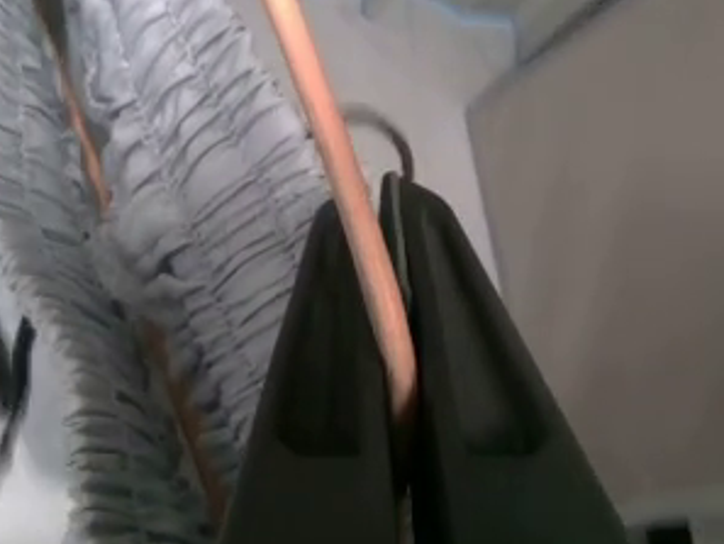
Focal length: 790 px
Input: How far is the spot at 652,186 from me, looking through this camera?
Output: That's 126.4 centimetres.
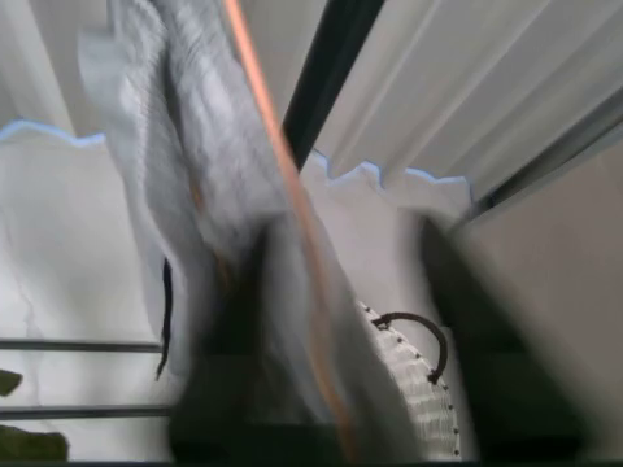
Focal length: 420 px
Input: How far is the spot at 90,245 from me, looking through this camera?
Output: That's 107.8 centimetres.
